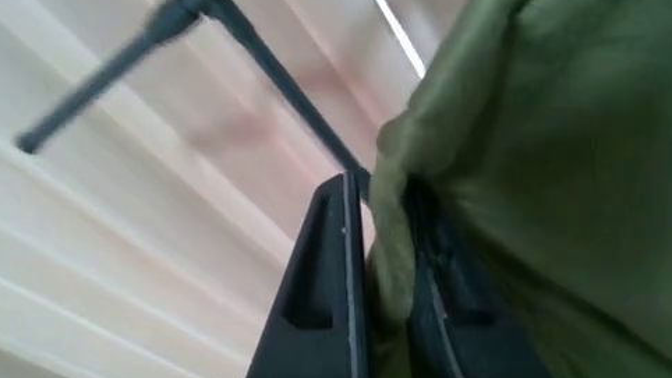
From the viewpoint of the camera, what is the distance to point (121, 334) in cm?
102.3

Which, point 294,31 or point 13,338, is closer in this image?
point 294,31

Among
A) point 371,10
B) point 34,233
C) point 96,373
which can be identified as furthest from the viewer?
point 96,373

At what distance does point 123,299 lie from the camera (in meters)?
0.943

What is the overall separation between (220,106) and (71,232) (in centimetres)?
38.6

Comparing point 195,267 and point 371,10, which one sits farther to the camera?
point 195,267

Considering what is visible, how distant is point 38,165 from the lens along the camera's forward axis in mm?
725

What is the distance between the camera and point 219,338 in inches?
41.52

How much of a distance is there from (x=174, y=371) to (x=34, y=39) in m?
0.846

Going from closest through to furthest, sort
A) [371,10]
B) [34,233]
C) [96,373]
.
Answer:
[371,10] < [34,233] < [96,373]

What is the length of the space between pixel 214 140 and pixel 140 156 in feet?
0.407

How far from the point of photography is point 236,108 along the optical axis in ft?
2.285

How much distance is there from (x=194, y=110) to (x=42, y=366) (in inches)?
33.31

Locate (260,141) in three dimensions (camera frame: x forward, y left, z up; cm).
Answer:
(73.5, 12.3, 7.6)

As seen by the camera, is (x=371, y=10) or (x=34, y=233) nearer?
(x=371, y=10)

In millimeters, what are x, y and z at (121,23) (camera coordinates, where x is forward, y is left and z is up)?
(615, 287, 222)

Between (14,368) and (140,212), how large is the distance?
65.8cm

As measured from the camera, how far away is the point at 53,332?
1.002 m

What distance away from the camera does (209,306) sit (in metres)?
0.975

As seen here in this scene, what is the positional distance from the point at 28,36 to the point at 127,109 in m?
0.149

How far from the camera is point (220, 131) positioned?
726 mm

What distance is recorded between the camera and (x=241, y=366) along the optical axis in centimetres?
114.2

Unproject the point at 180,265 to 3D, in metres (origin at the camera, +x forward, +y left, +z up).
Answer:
(0.893, 0.309, -0.153)
